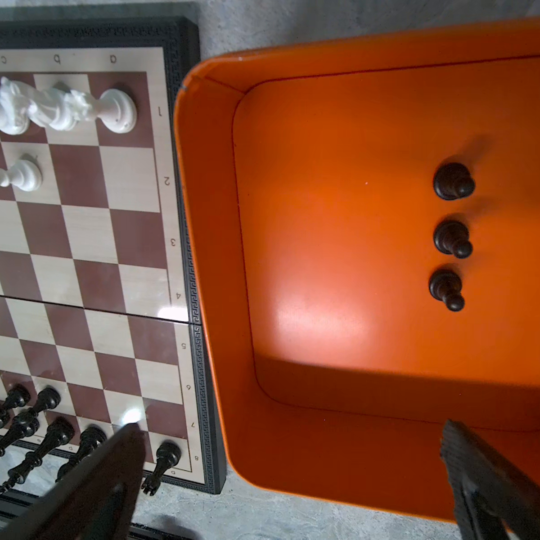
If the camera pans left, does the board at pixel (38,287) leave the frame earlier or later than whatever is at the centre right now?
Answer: Later.
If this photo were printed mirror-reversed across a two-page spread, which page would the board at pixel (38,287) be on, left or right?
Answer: Right.
